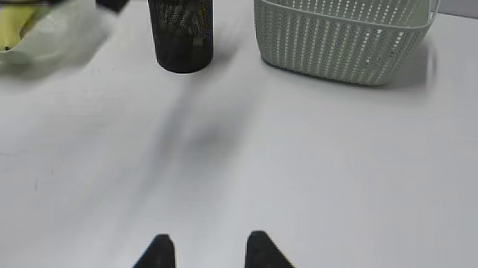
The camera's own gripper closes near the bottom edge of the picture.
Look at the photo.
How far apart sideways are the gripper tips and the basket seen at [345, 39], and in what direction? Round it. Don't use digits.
Right by fifteen centimetres.
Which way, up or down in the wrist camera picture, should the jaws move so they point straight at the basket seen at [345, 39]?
Up.
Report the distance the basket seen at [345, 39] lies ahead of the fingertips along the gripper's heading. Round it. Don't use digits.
Thirty-five centimetres.
